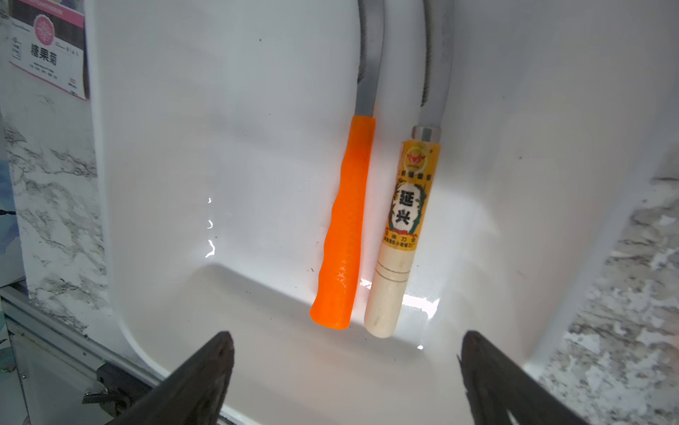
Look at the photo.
Question: If you want to line up with the wood-handled sickle at (421, 149), is it a left or a right move?
Answer: right

Question: From the gripper's perspective, how far above or below its aim is the white tray at (225, 83) (inches)?
Answer: up: 3.5

Question: Hey, is the orange-handled sickle at (338, 275) within 6.3 inches of your fingertips right now?
Answer: Yes.

